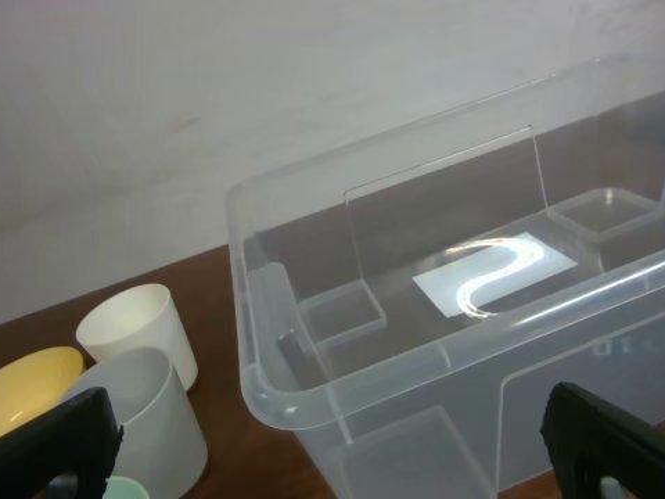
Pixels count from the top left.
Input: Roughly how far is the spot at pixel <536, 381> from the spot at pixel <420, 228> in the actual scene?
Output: 9.9 in
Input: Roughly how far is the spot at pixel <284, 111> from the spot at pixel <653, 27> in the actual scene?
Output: 21.1 in
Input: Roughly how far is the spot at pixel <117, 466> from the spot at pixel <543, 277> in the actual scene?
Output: 13.3 in
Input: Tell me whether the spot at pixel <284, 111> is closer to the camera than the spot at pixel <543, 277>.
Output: No
